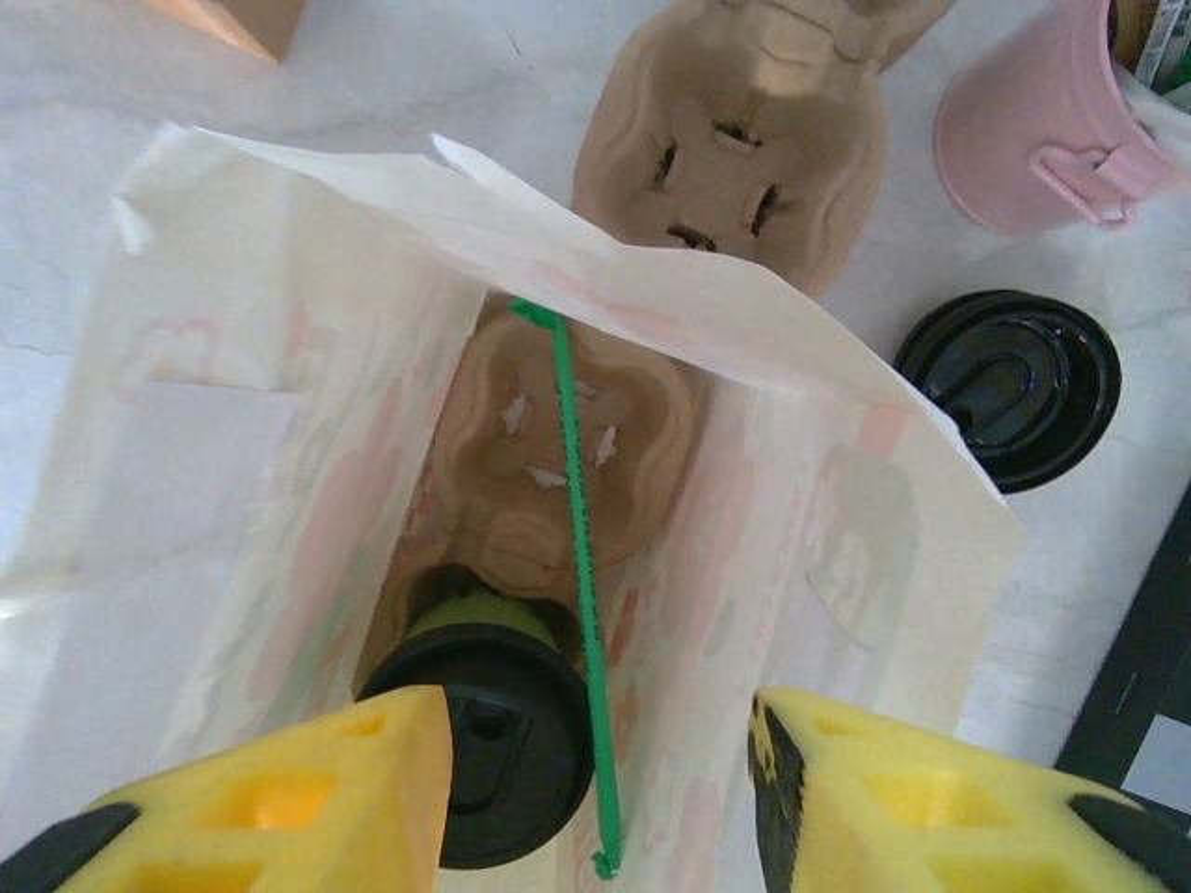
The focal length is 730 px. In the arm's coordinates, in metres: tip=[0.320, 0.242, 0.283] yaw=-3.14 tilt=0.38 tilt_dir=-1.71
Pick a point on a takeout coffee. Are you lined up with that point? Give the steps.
Takeout coffee: at (490, 715)
Spot straight below the gripper: (565, 479)
Offset right in the picture ~ -0.028 m
Offset up in the picture ~ -0.066 m
Picture right, in the arm's axes = (cos(yaw), sin(yaw)) = (cos(-3.14), sin(-3.14)) = (-1.000, -0.002)
Picture up, in the arm's axes = (-sin(yaw), cos(yaw)) = (0.002, -1.000)
Move = offset right * picture right + offset up * picture up = -0.028 * (-1.000, -0.002) + (-0.066) * (0.002, -1.000) = (0.028, 0.066) m
Target = tip + move = (0.320, 0.242) + (0.028, 0.066) = (0.348, 0.308) m
Length of the move = sqrt(0.028**2 + 0.066**2) = 0.072 m
Lined up (within 0.02 m)? 0.072 >= 0.02, so no
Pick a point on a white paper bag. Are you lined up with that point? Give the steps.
White paper bag: at (224, 430)
Spot straight below the gripper: (565, 479)
Offset right in the picture ~ -0.062 m
Offset up in the picture ~ 0.036 m
Picture right, in the arm's axes = (cos(yaw), sin(yaw)) = (cos(-3.14), sin(-3.14)) = (-1.000, -0.002)
Picture up, in the arm's axes = (-sin(yaw), cos(yaw)) = (0.002, -1.000)
Move = offset right * picture right + offset up * picture up = -0.062 * (-1.000, -0.002) + 0.036 * (0.002, -1.000) = (0.062, -0.036) m
Target = tip + move = (0.320, 0.242) + (0.062, -0.036) = (0.382, 0.206) m
Length of the move = sqrt(0.062**2 + (-0.036)**2) = 0.072 m
Lined up (within 0.02 m)? 0.072 >= 0.02, so no
